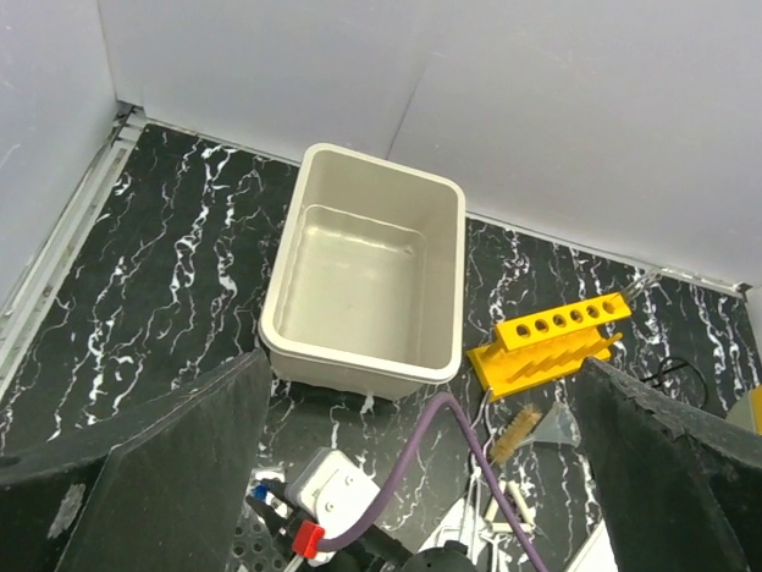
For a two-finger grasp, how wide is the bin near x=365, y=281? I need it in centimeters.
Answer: 21.4 cm
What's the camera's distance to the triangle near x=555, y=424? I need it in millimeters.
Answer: 742 mm
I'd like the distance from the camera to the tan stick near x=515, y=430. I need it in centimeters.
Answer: 69.8 cm
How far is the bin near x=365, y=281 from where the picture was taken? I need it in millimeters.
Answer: 749 mm
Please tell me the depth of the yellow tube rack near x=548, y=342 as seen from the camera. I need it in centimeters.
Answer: 74.8 cm
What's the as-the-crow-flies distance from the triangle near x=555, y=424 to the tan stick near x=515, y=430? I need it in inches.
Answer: 3.0 in
